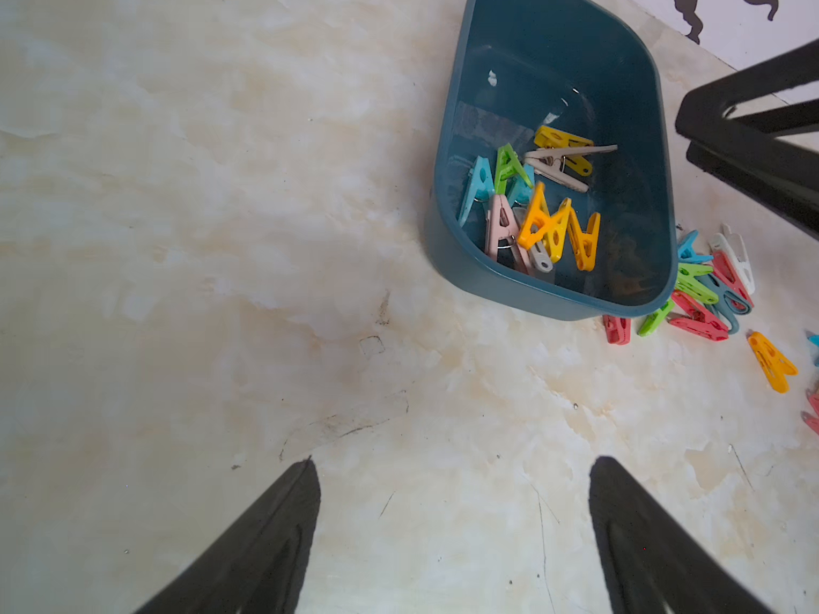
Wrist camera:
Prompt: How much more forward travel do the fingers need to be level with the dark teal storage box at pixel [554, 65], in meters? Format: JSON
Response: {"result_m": 0.310}

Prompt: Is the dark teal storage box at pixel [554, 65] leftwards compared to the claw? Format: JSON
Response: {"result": false}

